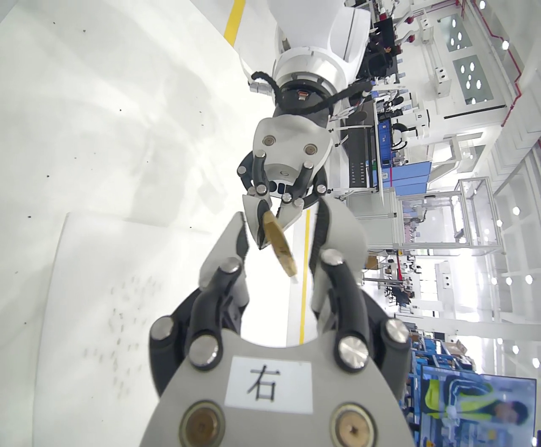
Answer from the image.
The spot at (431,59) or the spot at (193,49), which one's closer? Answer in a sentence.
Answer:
The spot at (193,49) is the nearer one.
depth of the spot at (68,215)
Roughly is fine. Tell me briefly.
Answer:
20 cm or so.
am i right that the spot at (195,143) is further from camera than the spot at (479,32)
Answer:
Nope
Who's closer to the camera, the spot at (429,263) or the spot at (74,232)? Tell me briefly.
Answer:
The spot at (74,232), I think.
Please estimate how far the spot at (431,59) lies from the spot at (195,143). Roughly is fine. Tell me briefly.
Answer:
Just about 775 cm.
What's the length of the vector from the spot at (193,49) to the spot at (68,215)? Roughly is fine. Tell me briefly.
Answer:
Straight line: 34 cm.
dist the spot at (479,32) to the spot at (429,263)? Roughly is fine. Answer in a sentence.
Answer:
That's roughly 626 cm.
